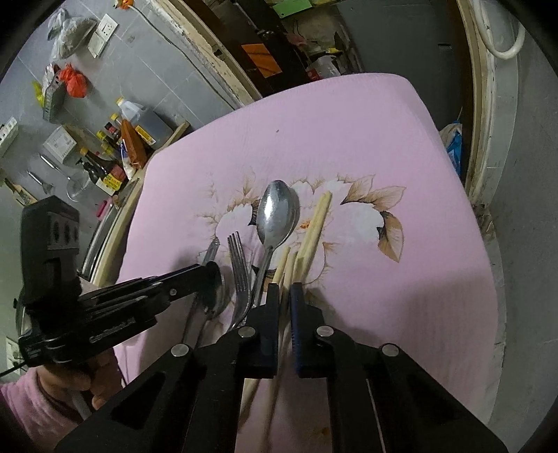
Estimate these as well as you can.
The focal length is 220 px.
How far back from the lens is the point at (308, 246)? 5.8 inches, roughly.
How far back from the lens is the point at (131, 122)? 20.2 inches, roughly.
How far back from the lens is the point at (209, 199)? 9.9 inches, roughly.
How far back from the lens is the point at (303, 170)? 7.5 inches, roughly.
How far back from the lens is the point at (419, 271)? 3.9 inches, roughly.
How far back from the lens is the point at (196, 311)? 6.7 inches, roughly.
